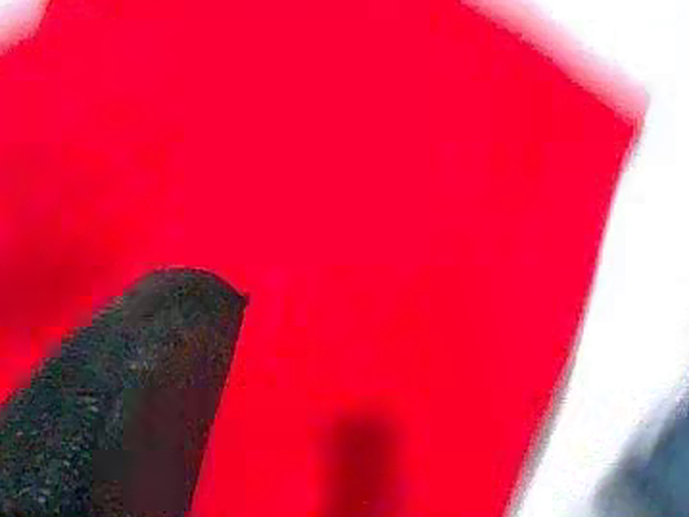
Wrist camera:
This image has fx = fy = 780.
Q: Straight-line distance, the spot at pixel <106, 435> to the spot at pixel <4, 464> in inches? Just the number.
A: 0.3
Q: please estimate depth for the spot at pixel <643, 102>
Answer in inches. Just the number.
A: 11.8
Q: Tell me the distance from the viewpoint to the spot at pixel <4, 464>. Answer in inches. Just the number.
A: 2.6
Q: What is the depth value of the spot at pixel <503, 327> in inches? Just the number.
A: 7.8
